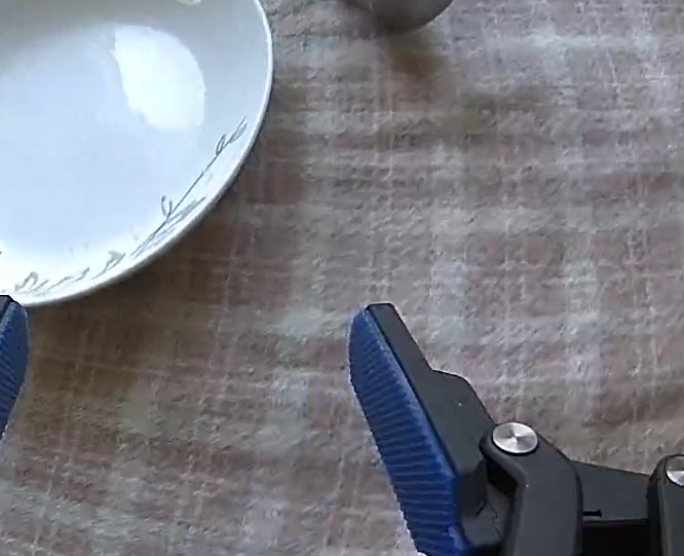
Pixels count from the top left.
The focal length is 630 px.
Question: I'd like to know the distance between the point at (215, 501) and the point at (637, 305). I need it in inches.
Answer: 6.2 in

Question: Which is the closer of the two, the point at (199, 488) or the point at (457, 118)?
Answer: the point at (199, 488)

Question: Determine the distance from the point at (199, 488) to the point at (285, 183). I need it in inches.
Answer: 4.5 in

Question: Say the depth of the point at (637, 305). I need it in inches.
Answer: 8.3 in

